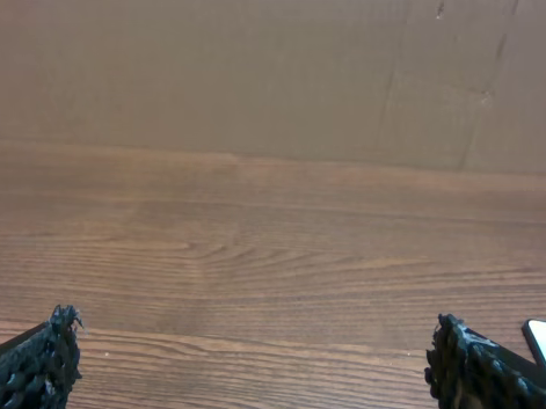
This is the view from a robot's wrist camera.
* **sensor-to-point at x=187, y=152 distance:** 61.6 cm
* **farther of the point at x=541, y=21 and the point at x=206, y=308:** the point at x=541, y=21
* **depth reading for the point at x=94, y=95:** 58.2 cm
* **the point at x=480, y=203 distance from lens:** 53.0 cm
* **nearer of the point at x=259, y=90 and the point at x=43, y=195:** the point at x=43, y=195
